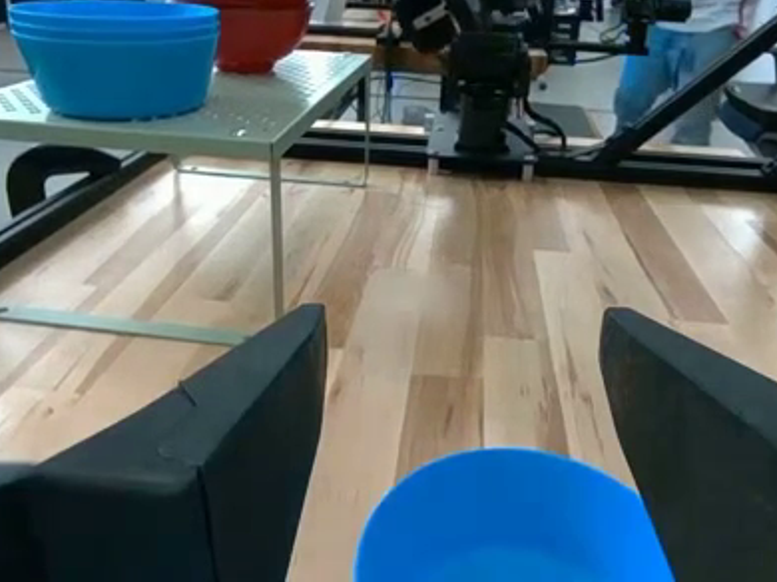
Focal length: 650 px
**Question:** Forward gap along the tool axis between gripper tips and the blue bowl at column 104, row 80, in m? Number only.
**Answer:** 0.268

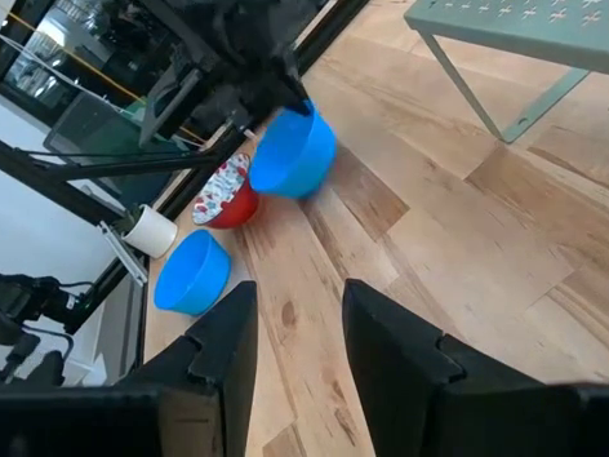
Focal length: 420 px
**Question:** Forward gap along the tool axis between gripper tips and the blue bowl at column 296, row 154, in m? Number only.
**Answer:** 0.403

